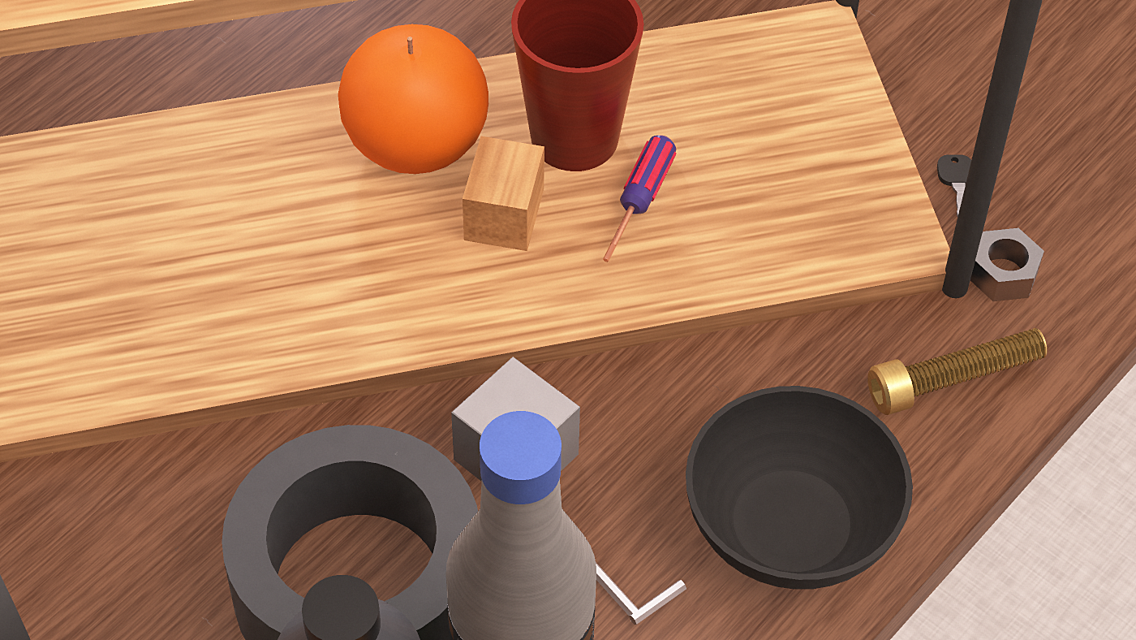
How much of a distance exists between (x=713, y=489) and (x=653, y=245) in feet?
0.48

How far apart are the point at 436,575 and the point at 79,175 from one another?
0.32 metres

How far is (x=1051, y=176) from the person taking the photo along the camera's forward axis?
1227mm

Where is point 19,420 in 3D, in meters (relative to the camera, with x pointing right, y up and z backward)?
(-0.262, -0.048, -1.113)

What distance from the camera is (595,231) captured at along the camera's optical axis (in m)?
1.18

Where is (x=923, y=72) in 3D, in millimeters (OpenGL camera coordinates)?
(194, 134, -1268)

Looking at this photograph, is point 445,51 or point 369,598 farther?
point 445,51

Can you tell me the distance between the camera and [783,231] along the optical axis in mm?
1186

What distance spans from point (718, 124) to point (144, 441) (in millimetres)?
341

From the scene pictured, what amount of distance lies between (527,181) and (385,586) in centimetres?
21.8

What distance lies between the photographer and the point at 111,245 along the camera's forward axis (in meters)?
1.18

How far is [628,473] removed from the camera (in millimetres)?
1117

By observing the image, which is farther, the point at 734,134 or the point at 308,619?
the point at 734,134

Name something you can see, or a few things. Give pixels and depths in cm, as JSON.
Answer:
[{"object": "cup", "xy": [576, 97], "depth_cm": 114.7}, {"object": "block", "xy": [503, 193], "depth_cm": 115.4}]

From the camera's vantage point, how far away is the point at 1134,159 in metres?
1.24

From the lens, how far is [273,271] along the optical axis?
3.827 ft

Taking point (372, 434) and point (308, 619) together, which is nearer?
point (308, 619)

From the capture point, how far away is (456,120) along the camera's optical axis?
116.0cm
